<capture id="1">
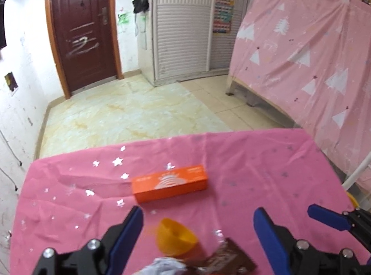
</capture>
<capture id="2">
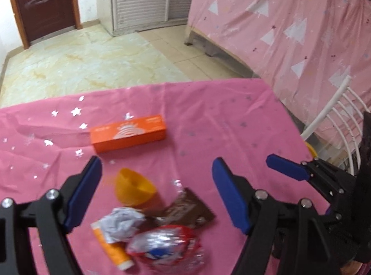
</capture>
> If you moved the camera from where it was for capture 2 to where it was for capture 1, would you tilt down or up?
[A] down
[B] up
B
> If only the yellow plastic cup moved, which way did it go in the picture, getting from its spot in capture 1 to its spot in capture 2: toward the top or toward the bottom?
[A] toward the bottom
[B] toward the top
B
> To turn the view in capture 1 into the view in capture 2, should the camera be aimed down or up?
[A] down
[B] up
A
